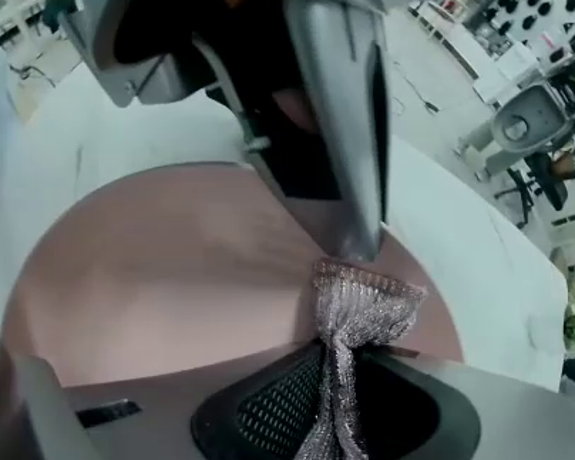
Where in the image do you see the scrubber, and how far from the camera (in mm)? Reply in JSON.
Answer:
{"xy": [336, 368], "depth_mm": 86}

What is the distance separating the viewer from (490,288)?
134mm

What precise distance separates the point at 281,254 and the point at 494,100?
3.067 meters

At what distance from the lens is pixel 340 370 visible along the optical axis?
0.276ft

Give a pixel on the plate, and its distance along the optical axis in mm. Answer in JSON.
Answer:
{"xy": [155, 282], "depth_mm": 105}

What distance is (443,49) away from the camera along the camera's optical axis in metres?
1.887

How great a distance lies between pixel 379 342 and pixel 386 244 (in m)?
0.049

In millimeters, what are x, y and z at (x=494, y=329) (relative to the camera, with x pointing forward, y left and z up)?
(123, -179, -92)

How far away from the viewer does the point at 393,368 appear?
0.220 ft

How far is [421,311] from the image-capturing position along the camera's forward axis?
96mm

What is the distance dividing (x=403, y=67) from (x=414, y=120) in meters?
0.730

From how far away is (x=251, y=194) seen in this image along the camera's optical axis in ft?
0.328

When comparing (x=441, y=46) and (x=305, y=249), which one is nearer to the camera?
(x=305, y=249)

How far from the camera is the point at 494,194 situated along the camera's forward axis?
121.0 centimetres

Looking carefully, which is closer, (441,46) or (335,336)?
(335,336)

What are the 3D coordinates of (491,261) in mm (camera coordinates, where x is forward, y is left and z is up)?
(143, -190, -30)

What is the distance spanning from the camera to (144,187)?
0.091 m

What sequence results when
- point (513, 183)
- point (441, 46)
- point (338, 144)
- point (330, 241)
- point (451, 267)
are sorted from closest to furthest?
point (338, 144)
point (330, 241)
point (451, 267)
point (513, 183)
point (441, 46)

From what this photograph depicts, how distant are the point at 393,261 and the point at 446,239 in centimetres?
8.6
